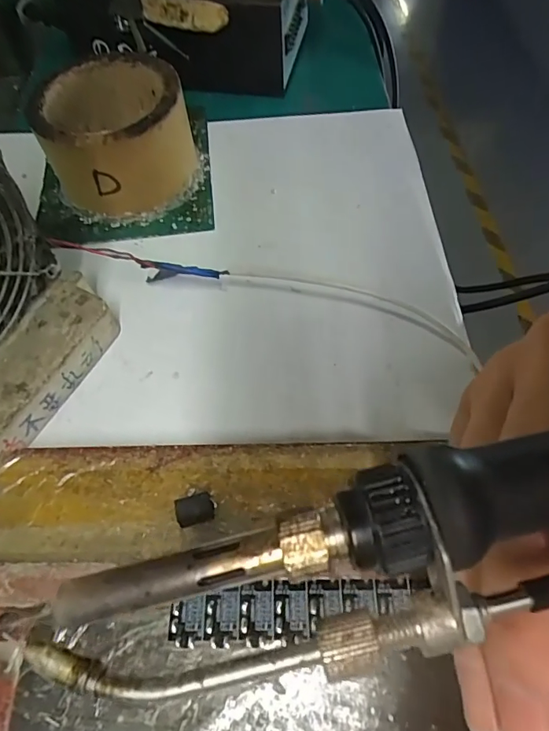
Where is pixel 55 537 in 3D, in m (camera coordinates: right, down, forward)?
(-0.096, 0.075, 0.207)

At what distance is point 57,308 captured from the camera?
25.9 cm

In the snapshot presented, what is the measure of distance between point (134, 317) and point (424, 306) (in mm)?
172

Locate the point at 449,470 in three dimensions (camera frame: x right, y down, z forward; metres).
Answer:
(0.032, 0.019, 0.087)

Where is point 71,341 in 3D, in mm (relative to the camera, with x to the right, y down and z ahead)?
(-106, -13, 247)

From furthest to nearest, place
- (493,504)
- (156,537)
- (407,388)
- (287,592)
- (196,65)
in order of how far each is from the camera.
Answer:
(196,65) > (407,388) > (156,537) > (287,592) > (493,504)

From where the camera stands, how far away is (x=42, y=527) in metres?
0.21

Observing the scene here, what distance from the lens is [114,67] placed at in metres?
0.32

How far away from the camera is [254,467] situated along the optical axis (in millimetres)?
219

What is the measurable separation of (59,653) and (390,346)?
0.714ft

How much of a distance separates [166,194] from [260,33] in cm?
14.7

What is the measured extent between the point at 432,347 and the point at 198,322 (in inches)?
5.30

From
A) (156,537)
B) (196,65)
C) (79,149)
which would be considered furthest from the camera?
(196,65)

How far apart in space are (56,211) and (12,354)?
13.4 cm

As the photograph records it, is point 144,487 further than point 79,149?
No

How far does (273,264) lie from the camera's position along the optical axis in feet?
0.99

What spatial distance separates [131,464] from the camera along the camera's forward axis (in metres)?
0.22

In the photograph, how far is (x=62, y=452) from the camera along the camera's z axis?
227 millimetres

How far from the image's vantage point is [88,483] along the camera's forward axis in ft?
0.72

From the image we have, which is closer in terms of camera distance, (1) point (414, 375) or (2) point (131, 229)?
(1) point (414, 375)

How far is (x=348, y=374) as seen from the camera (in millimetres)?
257

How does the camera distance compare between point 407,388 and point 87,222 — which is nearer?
point 407,388

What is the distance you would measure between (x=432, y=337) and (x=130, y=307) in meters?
0.18
